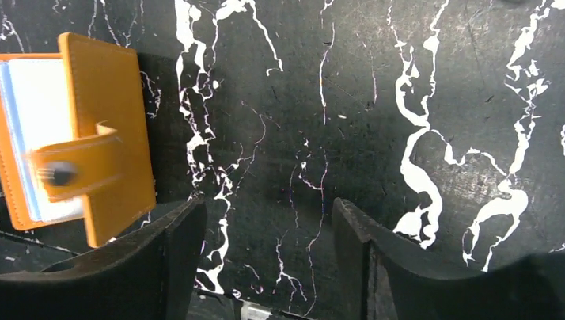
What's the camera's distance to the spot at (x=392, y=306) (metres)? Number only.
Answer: 0.074
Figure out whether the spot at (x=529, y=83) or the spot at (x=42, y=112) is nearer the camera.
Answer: spot at (x=529, y=83)
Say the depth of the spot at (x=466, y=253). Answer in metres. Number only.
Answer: 0.187
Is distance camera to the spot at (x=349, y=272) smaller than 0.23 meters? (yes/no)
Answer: yes
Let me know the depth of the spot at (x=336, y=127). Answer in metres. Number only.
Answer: 0.195
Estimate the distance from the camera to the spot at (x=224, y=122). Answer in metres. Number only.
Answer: 0.215
